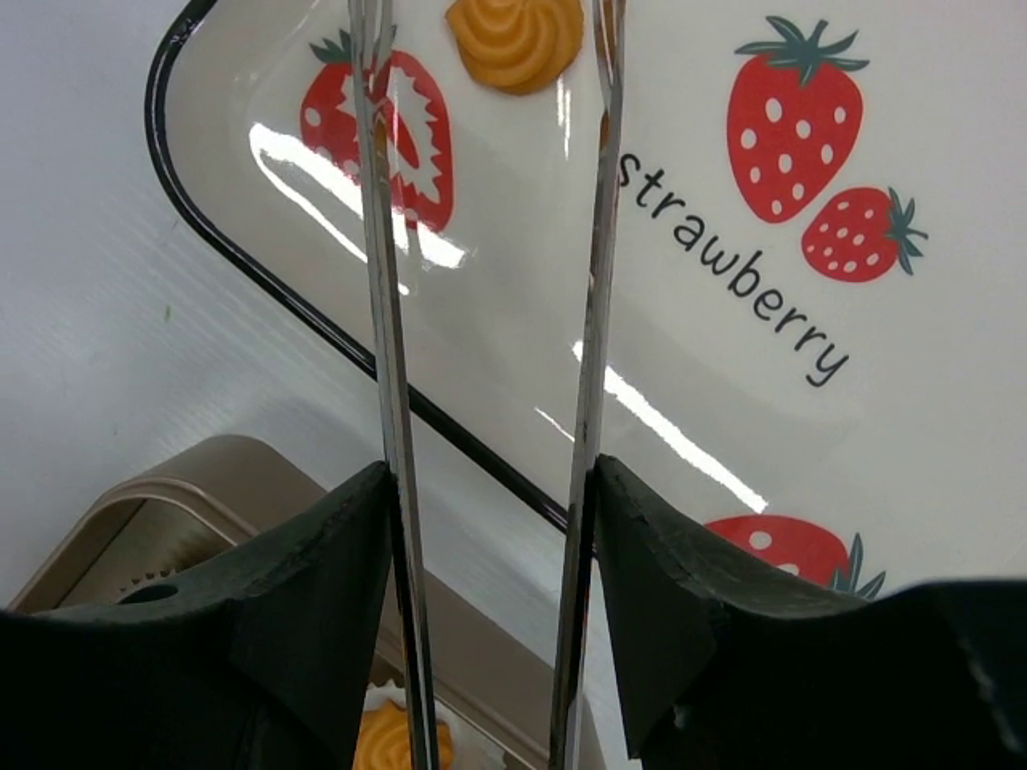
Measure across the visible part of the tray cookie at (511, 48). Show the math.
Physical size ≈ 3.8 cm
Opposite edges: (458, 48), (580, 48)
Size in pixels = 580 − 458 = 122 px
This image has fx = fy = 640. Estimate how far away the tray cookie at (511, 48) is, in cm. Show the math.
Depth = focal length × physical size ÷ size in pixels = 640 × 3.8 ÷ 122 = 19.9 cm
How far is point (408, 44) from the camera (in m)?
0.195
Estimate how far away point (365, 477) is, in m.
0.127
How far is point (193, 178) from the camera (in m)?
0.196
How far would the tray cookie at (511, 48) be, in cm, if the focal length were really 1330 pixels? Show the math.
Depth = focal length × physical size ÷ size in pixels = 1330 × 3.8 ÷ 122 = 41.4 cm
